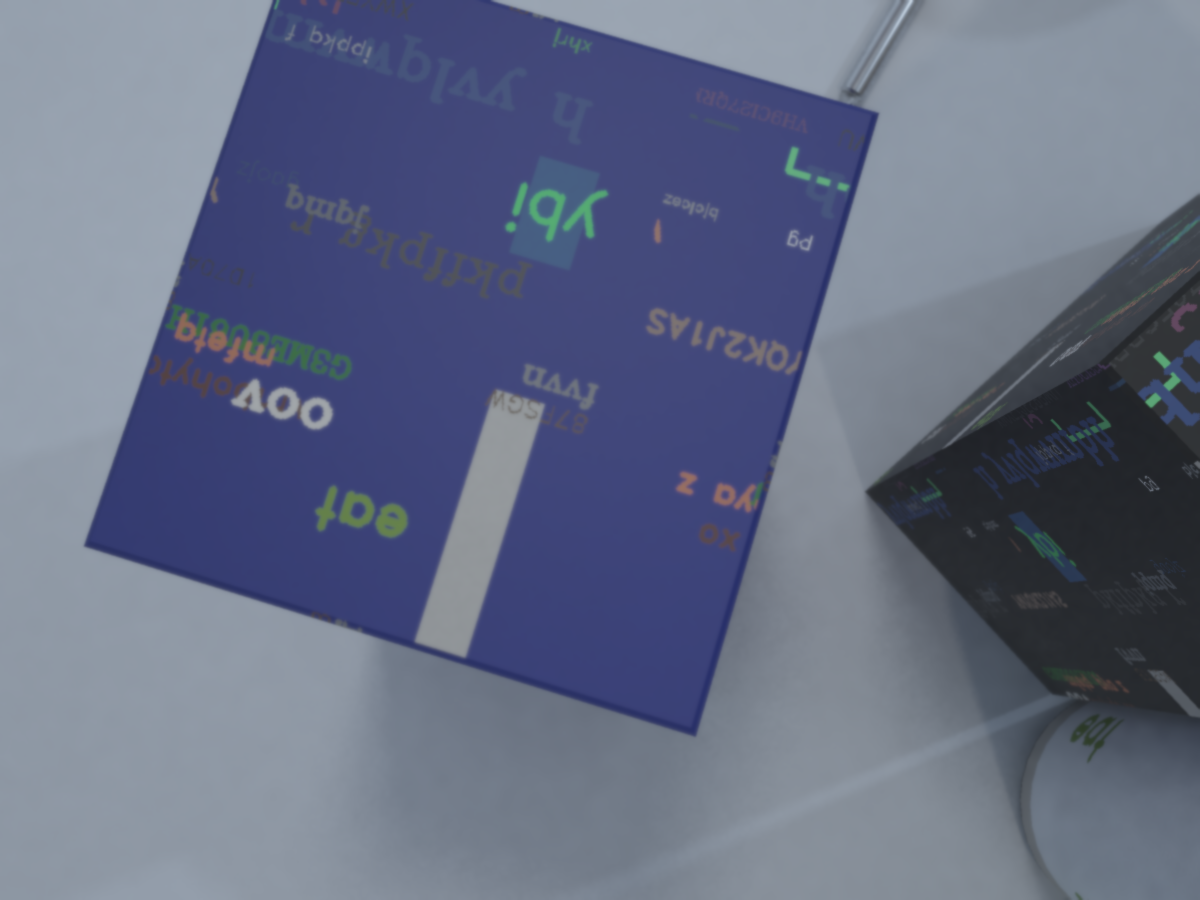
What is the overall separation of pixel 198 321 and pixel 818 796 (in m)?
0.228

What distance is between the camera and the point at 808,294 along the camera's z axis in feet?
0.511

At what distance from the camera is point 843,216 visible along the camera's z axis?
0.515 feet

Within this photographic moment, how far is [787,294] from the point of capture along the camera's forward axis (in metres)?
0.156

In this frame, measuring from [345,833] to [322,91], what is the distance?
0.225 metres

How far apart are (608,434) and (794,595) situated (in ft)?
0.662

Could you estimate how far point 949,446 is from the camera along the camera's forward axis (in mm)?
261

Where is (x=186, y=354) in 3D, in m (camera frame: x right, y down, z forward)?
(-0.043, -0.010, 0.156)

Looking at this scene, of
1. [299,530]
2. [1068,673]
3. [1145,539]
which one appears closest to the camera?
[299,530]

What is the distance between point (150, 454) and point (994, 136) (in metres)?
0.262

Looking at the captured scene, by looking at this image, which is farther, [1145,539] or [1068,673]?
[1068,673]

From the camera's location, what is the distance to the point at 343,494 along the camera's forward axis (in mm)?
154

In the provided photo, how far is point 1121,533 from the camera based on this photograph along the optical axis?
0.219 meters

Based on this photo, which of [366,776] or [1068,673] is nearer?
[1068,673]

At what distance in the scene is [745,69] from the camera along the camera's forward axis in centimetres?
36.3

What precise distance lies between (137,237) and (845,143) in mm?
246

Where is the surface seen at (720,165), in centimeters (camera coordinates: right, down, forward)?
(1.3, -3.0, 15.7)

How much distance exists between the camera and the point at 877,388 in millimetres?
353

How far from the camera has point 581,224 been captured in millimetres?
157

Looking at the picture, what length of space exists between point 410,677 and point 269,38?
21.1cm

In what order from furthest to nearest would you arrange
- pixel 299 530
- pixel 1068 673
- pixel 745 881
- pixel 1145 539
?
1. pixel 745 881
2. pixel 1068 673
3. pixel 1145 539
4. pixel 299 530

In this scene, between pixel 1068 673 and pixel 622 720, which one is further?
pixel 622 720

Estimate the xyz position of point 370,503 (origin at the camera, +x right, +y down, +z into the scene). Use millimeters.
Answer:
(-24, 6, 154)
